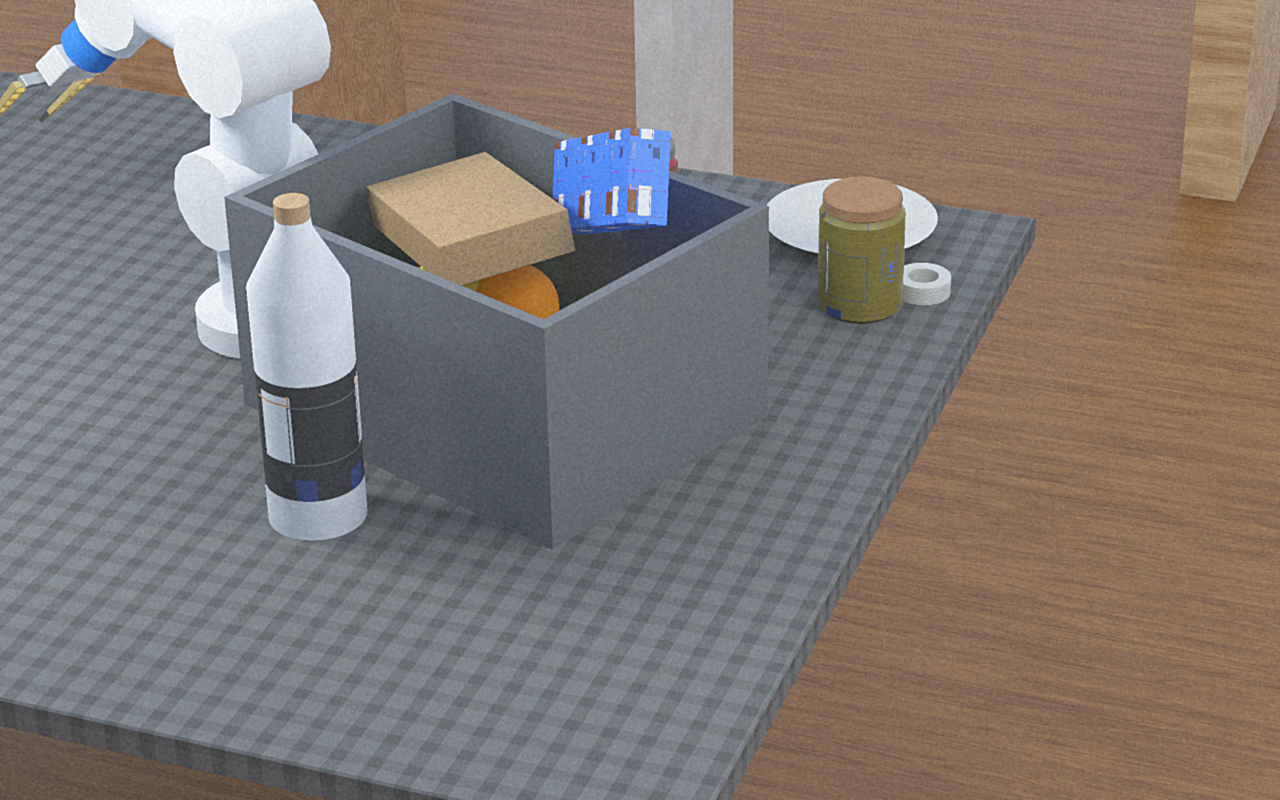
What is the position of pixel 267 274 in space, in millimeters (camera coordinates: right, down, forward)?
(-314, -106, 2395)

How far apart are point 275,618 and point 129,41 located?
745 millimetres

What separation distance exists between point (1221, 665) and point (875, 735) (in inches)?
17.44

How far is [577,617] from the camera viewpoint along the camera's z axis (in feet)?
7.854

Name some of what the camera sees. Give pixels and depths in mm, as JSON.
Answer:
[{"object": "jar", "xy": [861, 250], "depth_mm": 2786}]

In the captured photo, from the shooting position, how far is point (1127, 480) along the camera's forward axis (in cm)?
376.9

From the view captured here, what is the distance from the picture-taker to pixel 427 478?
8.420 ft

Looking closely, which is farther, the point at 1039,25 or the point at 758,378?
the point at 1039,25

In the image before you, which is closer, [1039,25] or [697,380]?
[697,380]

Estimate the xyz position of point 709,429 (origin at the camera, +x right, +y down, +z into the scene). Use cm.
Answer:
(6.4, 2.7, 261.2)

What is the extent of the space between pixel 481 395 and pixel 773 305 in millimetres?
496

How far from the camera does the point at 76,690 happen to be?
2.315 metres

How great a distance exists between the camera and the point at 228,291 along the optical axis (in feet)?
9.157

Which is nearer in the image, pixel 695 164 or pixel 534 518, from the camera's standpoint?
pixel 534 518

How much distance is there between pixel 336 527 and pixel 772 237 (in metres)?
0.704

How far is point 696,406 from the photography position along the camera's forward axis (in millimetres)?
2583

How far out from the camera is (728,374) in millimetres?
2606

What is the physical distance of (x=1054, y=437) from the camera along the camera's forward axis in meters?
3.868
